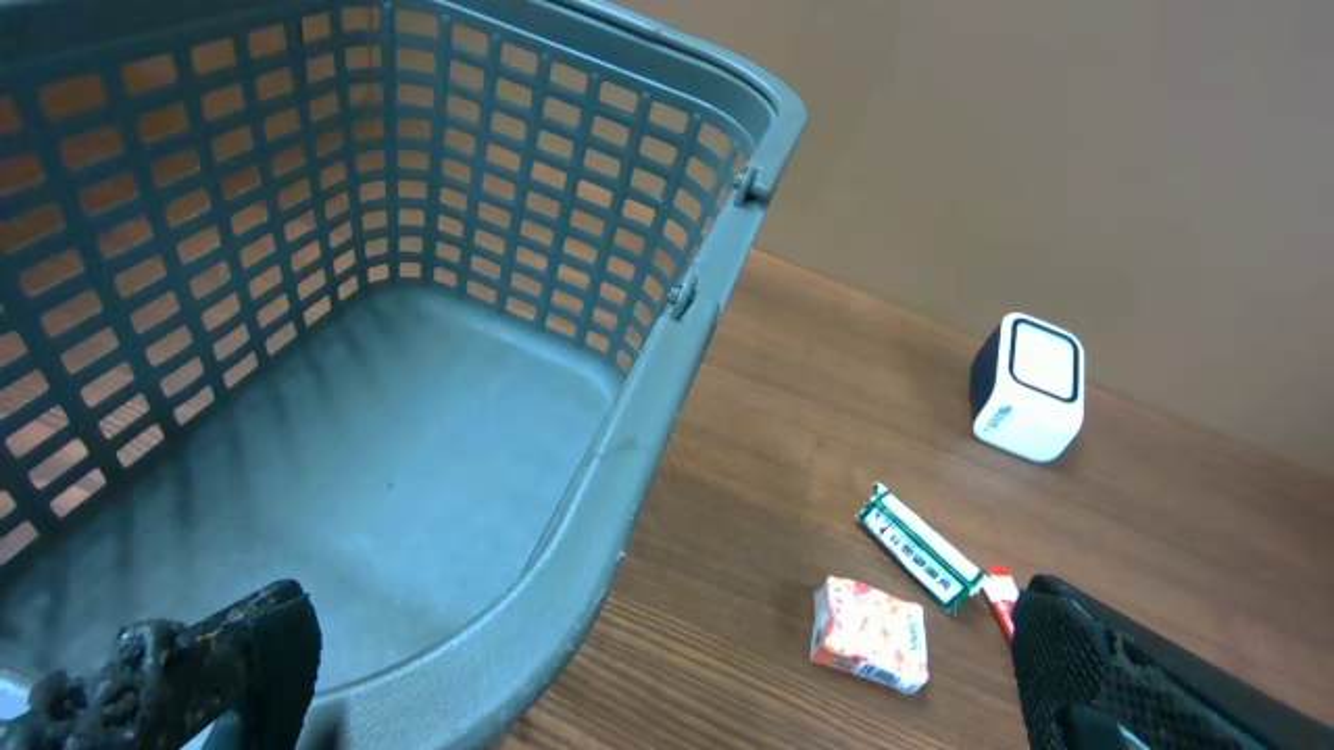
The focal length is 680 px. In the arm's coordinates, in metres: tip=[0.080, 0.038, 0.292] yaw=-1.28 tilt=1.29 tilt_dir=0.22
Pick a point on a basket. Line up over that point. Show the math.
Basket: at (688, 313)
Going straight down, the gripper lands: below the picture
Error right in the picture ≈ 0.014 m
Error up in the picture ≈ 0.111 m
Picture right, in the arm's axes = (cos(yaw), sin(yaw)) = (cos(-1.28), sin(-1.28)) = (0.287, -0.958)
Picture up, in the arm's axes = (-sin(yaw), cos(yaw)) = (0.958, 0.287)
Move = error right × picture right + error up × picture up = 0.014 × (0.287, -0.958) + 0.111 × (0.958, 0.287) = (0.110, 0.018) m
Target = tip + move = (0.080, 0.038) + (0.110, 0.018) = (0.190, 0.056) m
Length of the move = √(0.110² + 0.018²) = 0.111 m
Lined up before the move (within 0.02 m)? 0.111 ≥ 0.02, so no
